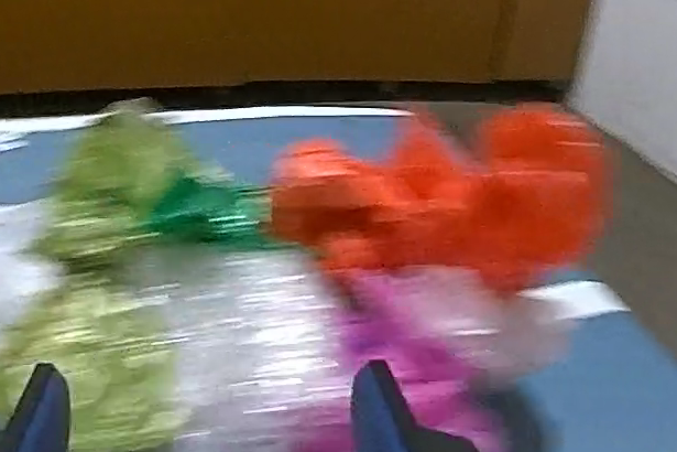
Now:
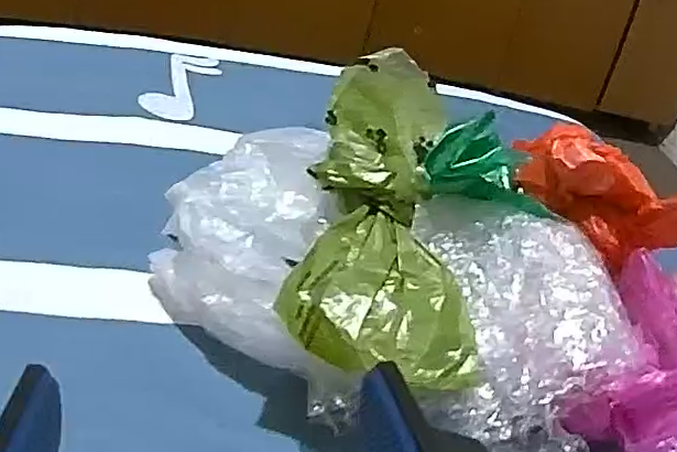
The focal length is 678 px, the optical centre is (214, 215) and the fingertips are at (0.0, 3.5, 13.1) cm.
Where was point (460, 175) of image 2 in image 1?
[173, 226]
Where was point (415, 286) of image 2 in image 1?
[113, 349]
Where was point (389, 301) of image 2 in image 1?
[87, 368]
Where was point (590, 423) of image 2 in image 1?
out of view
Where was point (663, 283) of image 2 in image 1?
[396, 295]
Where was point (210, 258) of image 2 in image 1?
out of view
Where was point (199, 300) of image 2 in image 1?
out of view
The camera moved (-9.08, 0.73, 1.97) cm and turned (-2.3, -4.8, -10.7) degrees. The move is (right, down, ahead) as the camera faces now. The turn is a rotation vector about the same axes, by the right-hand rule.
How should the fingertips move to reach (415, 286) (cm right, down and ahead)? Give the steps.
In image 1: (113, 349)
Lens distortion: small
Corrected for the turn = (113, 349) rotated by (2.3, 4.8, 10.7) degrees = (150, 304)
Shift in x = 150 − 415 = -265 px
Pixels from centre = 150 − 214 = -64 px
Depth = (focal length × move right − pixels from centre × move ahead) ÷ shift = (678 × (-9.08) − (-64) × 1.97) ÷ (-265) = (-6156.24 − (-126.08)) ÷ (-265) = -6030.16 ÷ (-265) = 22.8 cm
Right of the camera ≈ 7.0 cm
Down from the camera ≈ 2.5 cm
Offset = (right, down, depth) − fingertips = (7.0, 2.5, 22.8) − (0.0, 3.5, 13.1) = (7.0, -1.0, 9.7) cm
Between the fingers? no
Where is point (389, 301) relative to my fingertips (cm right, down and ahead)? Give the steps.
In image 1: (87, 368)
Lens distortion: small
Corrected for the turn = (87, 368) rotated by (2.3, 4.8, 10.7) degrees = (122, 318)
Shift in x = 122 − 389 = -267 px
Pixels from centre = 122 − 214 = -92 px
Depth = (focal length × move right − pixels from centre × move ahead) ÷ shift = (678 × (-9.08) − (-92) × 1.97) ÷ (-267) = (-6156.24 − (-181.24)) ÷ (-267) = -5975 ÷ (-267) = 22.4 cm
Right of the camera = (x − centre x) × depth ÷ focal length = (389 − 214) × 22.4 ÷ 678 = 5.8 cm
Down from the camera = (y − centre y) × depth ÷ focal length = (301 − 215) × 22.4 ÷ 678 = 2.8 cm
Offset = (right, down, depth) − fingertips = (5.8, 2.8, 22.4) − (0.0, 3.5, 13.1) = (5.8, -0.7, 9.3) cm
Between the fingers? no
